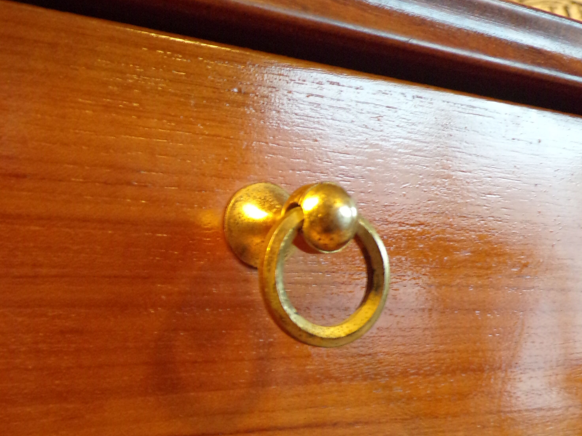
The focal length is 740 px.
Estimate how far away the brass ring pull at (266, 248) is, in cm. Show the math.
Edge pixels: (230, 249), (386, 250)
True size ~ 3.9 cm
Apparent size = sqrt((386 - 230)**2 + (250 - 249)**2) = 156 px
Distance = focal length * true size / apparent size = 740 * 3.9 / 156 = 18.5 cm
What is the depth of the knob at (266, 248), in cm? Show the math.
Edge pixels: (230, 249), (386, 249)
True size ~ 3.9 cm
Apparent size = 386 - 230 = 156 px
Distance = focal length * true size / apparent size = 740 * 3.9 / 156 = 18.5 cm
